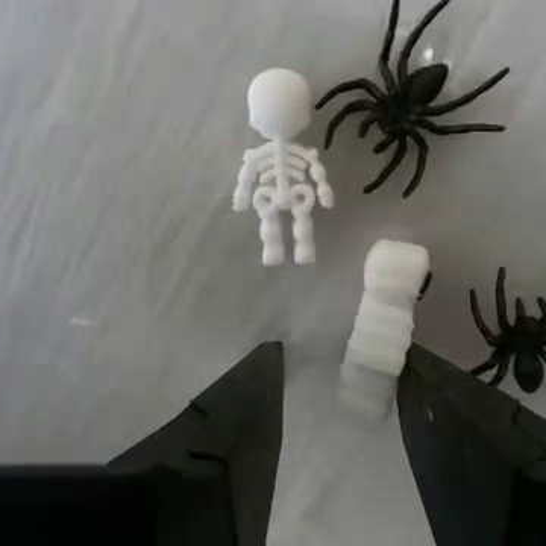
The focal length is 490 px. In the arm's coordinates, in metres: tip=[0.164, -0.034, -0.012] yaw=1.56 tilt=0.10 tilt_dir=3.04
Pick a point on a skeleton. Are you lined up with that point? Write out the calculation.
Skeleton: pixel (282, 164)
Where the gripper would land: (340, 364)
Gap right in the picture ≈ -0.011 m
Gap up in the picture ≈ 0.044 m
Picture right, in the arm's axes = (cos(yaw), sin(yaw)) = (cos(1.56), sin(1.56)) = (0.011, 1.000)
Picture up, in the arm's axes = (-sin(yaw), cos(yaw)) = (-1.000, 0.011)
Move = gap right · picture right + gap up · picture up = -0.011 · (0.011, 1.000) + 0.044 · (-1.000, 0.011) = (-0.044, -0.011) m
Goal = tip + move = (0.164, -0.034) + (-0.044, -0.011) = (0.120, -0.045) m
Distance to move = √((-0.044)² + (-0.011)²) = 0.045 m
Lined up (within 0.02 m)? 0.045 ≥ 0.02, so no
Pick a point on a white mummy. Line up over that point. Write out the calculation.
White mummy: pixel (387, 322)
Where the gripper would land: (340, 364)
Gap right in the picture ≈ 0.008 m
Gap up in the picture ≈ 0.014 m
Picture right, in the arm's axes = (cos(yaw), sin(yaw)) = (cos(1.56), sin(1.56)) = (0.011, 1.000)
Picture up, in the arm's axes = (-sin(yaw), cos(yaw)) = (-1.000, 0.011)
Move = gap right · picture right + gap up · picture up = 0.008 · (0.011, 1.000) + 0.014 · (-1.000, 0.011) = (-0.014, 0.008) m
Goal = tip + move = (0.164, -0.034) + (-0.014, 0.008) = (0.150, -0.026) m
Distance to move = √((-0.014)² + 0.008²) = 0.016 m
Already lined up (within 0.02 m)? 0.016 < 0.02, so yes
